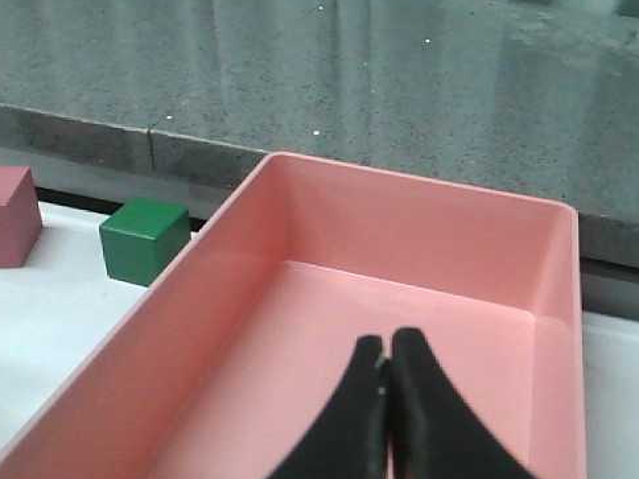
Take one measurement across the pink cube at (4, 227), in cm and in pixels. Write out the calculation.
Actual span ≈ 8.1 cm
Endpoints: (4, 166), (4, 267)
Span in the image = 267 - 166 = 101 px
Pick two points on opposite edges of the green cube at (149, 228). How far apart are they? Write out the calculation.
Actual span ≈ 7.3 cm
Endpoints: (107, 271), (174, 204)
Span in the image = √((174 - 107)² + (271 - 204)²) = 95 px
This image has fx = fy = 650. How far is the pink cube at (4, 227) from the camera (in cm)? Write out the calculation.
Distance = focal length · actual span / span in the image = 650 · 8.1 / 101 = 52.1 cm
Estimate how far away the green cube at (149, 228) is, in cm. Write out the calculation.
Distance = focal length · actual span / span in the image = 650 · 7.3 / 95 = 49.9 cm
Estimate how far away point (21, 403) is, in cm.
41.5
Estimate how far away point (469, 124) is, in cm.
61.3
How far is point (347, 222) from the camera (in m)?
0.522
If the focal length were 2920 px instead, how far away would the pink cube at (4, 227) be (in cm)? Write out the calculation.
Distance = focal length · actual span / span in the image = 2920 · 8.1 / 101 = 234.2 cm
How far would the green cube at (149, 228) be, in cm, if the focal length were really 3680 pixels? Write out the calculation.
Distance = focal length · actual span / span in the image = 3680 · 7.3 / 95 = 282.8 cm
